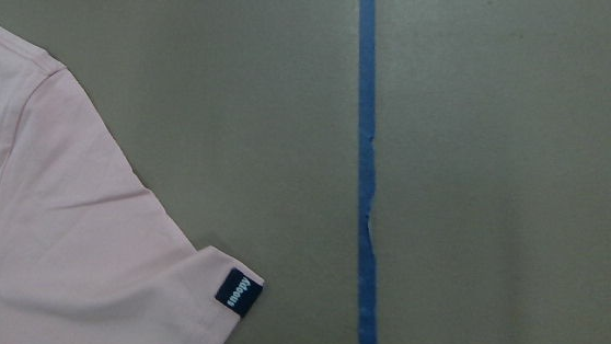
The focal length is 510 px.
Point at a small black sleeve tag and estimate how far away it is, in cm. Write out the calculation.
Pixel: (240, 291)
Endpoints: (228, 307), (248, 277)
Apparent size = sqrt((248 - 228)^2 + (307 - 277)^2) = 36 px
True size: about 2.0 cm
Depth = focal length * true size / apparent size = 510 * 2.0 / 36 = 28.3 cm
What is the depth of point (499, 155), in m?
0.293
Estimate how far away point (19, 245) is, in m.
0.317
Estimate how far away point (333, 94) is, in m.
0.316
